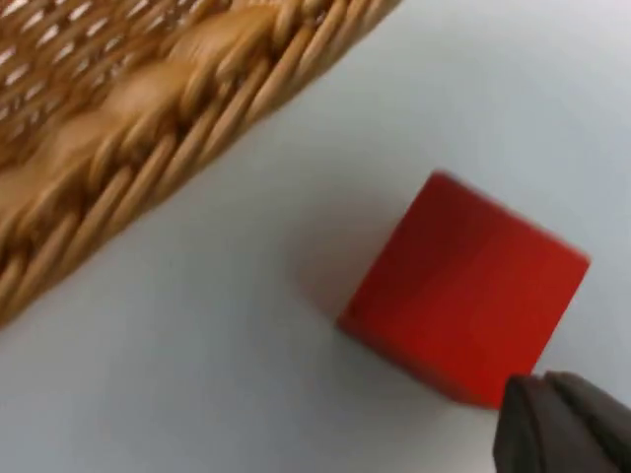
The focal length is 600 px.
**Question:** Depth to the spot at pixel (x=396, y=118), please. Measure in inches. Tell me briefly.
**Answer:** The spot at pixel (x=396, y=118) is at a depth of 8.8 inches.

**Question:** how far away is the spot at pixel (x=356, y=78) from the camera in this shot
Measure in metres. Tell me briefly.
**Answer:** The distance from the camera to the spot at pixel (x=356, y=78) is 0.228 metres.

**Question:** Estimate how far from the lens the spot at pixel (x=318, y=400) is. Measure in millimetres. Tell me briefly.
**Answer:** The range from the camera to the spot at pixel (x=318, y=400) is 199 millimetres.

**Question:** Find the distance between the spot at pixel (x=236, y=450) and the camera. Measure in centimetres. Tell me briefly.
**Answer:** Measured from the camera, the spot at pixel (x=236, y=450) is 19.3 centimetres away.

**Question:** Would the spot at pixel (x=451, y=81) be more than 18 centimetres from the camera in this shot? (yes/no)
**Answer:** Yes.

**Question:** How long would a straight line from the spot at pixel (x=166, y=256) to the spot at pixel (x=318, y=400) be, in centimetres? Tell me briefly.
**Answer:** From the spot at pixel (x=166, y=256) to the spot at pixel (x=318, y=400) it is 7.1 centimetres.

